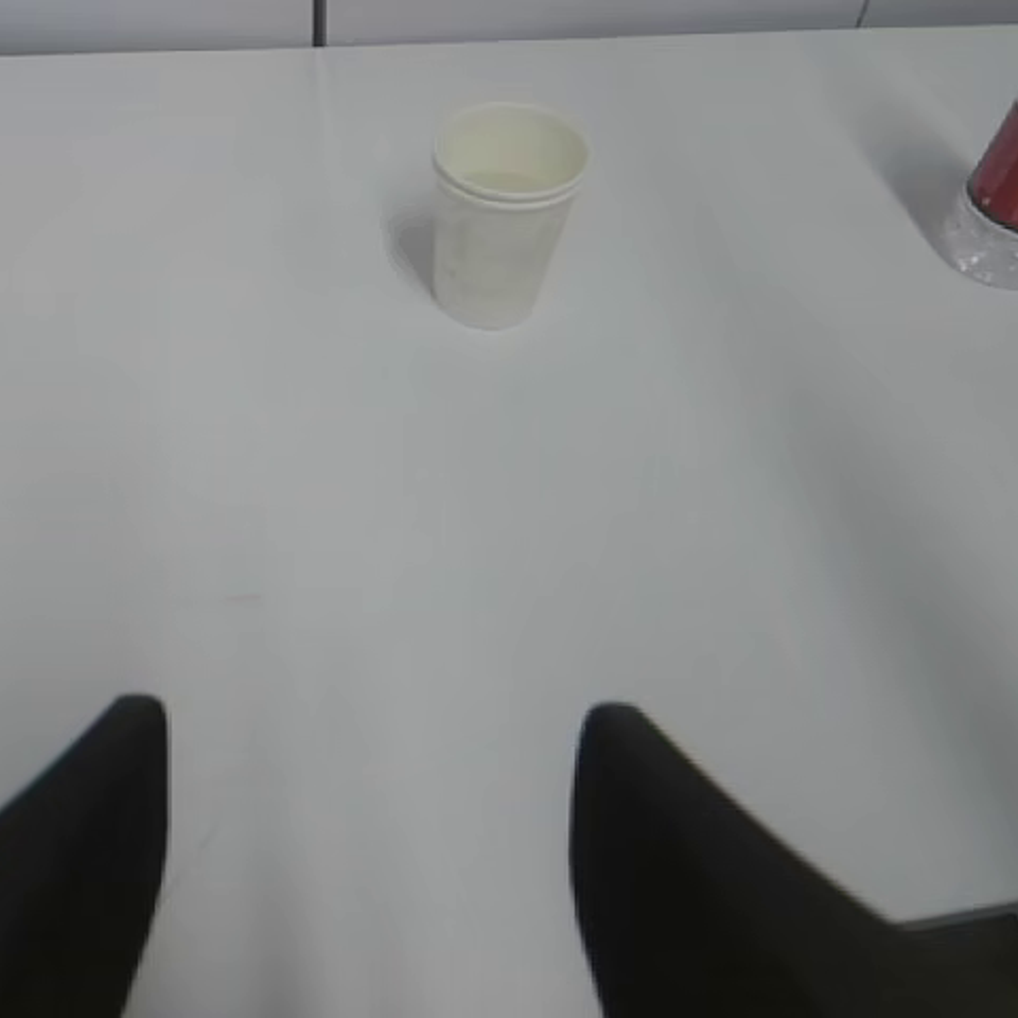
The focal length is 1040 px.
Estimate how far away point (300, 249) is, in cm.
53.8
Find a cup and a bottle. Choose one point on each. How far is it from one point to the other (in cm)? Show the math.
Cup: pixel (512, 160), depth ≈ 49.5 cm
Bottle: pixel (991, 234), depth ≈ 53.1 cm
Difference in the image plane ≈ 24.8 cm
Depth difference = 53.1 - 49.5 = 3.6 cm
Distance = sqrt(difference in the image plane^2 + depth difference^2) = sqrt(24.8^2 + 3.6^2) = 25.1 cm
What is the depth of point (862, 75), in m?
0.674
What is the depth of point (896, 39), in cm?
70.6
